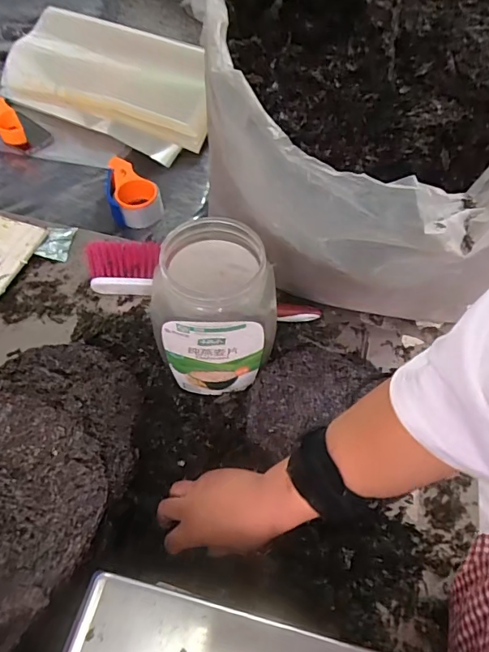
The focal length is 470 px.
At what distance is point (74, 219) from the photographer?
0.928 m

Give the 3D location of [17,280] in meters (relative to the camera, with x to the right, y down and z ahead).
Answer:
(-0.353, -0.071, 0.724)

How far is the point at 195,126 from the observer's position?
0.994 meters

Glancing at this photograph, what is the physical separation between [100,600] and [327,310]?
503 mm

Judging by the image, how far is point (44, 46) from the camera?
1135 millimetres

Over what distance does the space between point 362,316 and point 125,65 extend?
0.801 m

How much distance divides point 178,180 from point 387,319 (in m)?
0.550

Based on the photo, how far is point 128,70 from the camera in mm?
1054

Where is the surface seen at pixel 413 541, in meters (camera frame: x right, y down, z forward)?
(0.194, 0.247, 0.537)

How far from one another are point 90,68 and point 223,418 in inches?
37.06

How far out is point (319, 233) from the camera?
20.46 inches

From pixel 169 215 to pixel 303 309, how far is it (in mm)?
399

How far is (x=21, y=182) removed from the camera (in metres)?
1.002

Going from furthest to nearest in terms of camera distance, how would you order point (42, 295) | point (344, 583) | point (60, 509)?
point (42, 295), point (344, 583), point (60, 509)

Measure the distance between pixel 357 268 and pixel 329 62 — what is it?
0.308 m

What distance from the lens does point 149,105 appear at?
1051 mm

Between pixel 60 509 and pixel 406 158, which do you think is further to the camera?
pixel 406 158

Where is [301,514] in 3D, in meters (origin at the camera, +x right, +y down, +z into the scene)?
(0.050, 0.167, 0.414)

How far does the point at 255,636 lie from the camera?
1.050ft

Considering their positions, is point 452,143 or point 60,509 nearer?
point 60,509

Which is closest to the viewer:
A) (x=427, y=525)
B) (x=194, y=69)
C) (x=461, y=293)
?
(x=427, y=525)

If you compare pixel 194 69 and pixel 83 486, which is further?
pixel 194 69

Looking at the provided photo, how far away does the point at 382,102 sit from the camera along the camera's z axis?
619 mm
